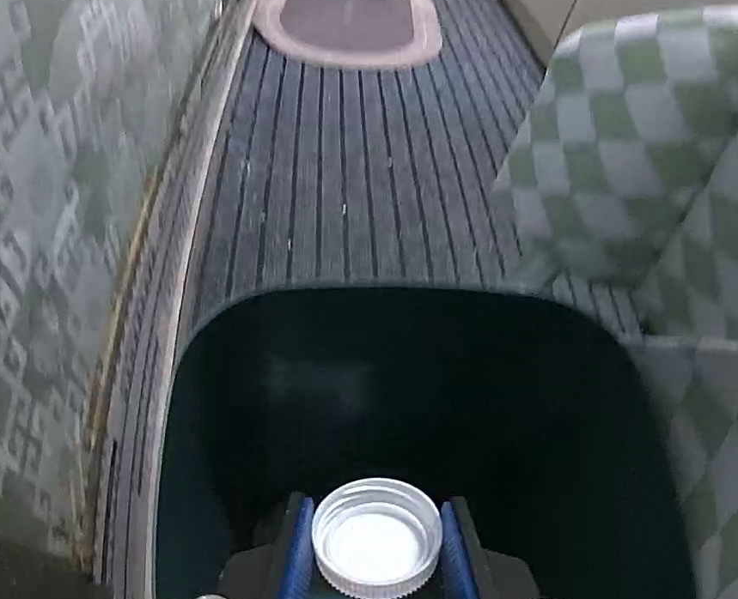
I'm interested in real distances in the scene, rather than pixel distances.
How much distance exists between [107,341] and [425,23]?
0.98 metres

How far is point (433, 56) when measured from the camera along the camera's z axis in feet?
3.09

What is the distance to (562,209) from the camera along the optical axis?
0.30 meters

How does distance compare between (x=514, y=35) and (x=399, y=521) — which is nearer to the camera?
(x=399, y=521)

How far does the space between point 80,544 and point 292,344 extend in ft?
0.62

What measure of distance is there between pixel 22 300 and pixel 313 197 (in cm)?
47.5

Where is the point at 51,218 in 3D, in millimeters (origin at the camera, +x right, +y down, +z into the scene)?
(-170, -50, 248)

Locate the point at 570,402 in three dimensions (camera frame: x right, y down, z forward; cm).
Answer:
(11.3, 5.5, 27.8)

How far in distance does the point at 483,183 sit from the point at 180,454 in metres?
0.64

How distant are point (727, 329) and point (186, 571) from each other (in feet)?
0.92

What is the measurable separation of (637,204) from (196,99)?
50.0 centimetres

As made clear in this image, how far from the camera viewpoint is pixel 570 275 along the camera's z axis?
0.32 m

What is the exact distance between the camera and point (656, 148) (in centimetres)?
22.7

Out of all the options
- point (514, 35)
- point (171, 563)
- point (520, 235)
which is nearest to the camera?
point (171, 563)

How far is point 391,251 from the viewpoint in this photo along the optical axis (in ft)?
2.08

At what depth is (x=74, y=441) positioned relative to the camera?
0.916ft

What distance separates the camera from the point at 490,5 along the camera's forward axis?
1.18 metres

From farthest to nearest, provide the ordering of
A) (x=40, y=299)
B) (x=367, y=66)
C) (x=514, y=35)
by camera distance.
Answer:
(x=514, y=35)
(x=367, y=66)
(x=40, y=299)

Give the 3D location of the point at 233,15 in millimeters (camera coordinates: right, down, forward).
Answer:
(-212, -459, 736)

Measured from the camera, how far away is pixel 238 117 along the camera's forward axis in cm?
74.1

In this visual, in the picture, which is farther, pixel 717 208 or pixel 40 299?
pixel 40 299

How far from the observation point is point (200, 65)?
1.931 feet

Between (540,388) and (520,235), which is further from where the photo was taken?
(520,235)
